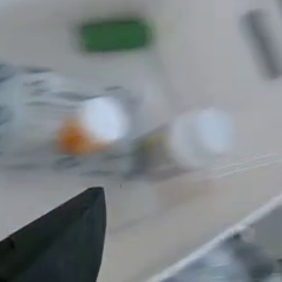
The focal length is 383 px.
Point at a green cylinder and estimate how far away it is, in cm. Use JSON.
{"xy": [115, 34], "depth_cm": 50.9}
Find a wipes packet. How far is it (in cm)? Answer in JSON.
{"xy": [24, 117], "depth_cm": 38.2}
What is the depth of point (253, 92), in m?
0.45
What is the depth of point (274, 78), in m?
0.43
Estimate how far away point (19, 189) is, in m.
0.40
